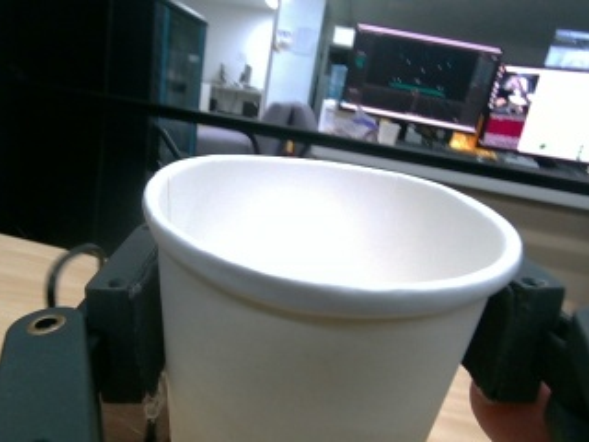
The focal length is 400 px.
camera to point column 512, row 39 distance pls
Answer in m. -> 3.35
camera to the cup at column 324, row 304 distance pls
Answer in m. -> 0.05
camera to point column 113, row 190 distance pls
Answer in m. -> 1.35
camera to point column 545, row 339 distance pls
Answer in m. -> 0.07
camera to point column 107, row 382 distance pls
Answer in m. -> 0.07
